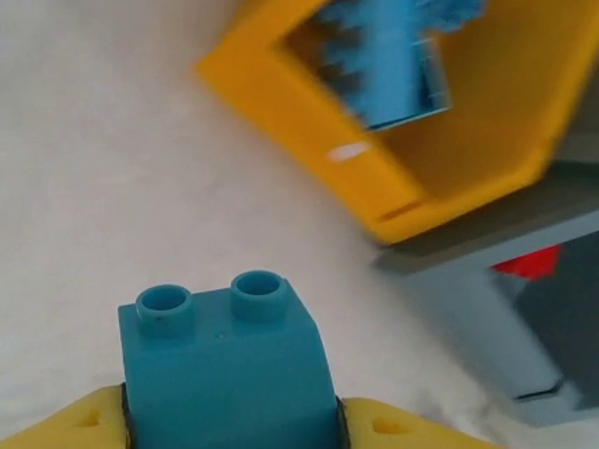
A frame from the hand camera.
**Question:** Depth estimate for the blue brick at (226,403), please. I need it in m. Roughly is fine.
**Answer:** Around 0.08 metres.

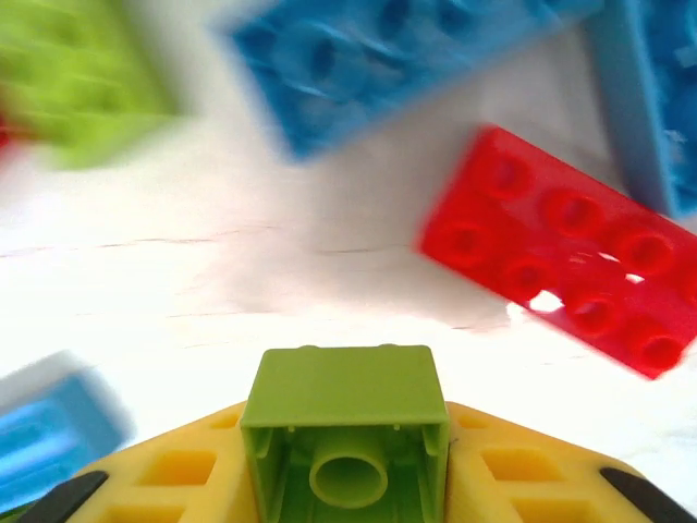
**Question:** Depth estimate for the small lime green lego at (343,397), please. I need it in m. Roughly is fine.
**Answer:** Around 0.07 metres.

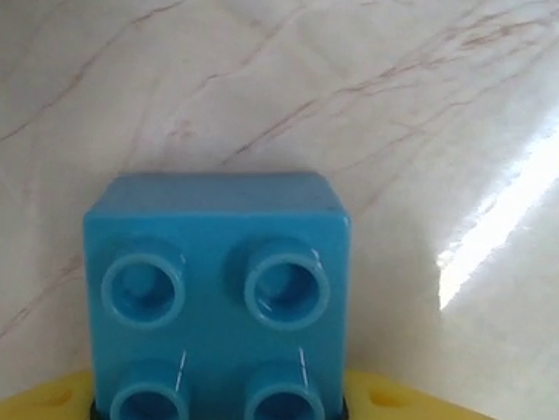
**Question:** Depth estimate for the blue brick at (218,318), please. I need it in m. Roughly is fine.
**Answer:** Around 0.07 metres.

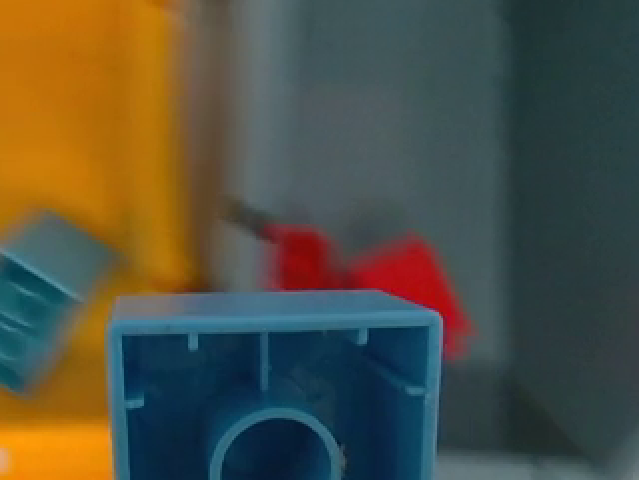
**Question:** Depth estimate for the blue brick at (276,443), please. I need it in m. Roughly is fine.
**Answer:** Around 0.08 metres.

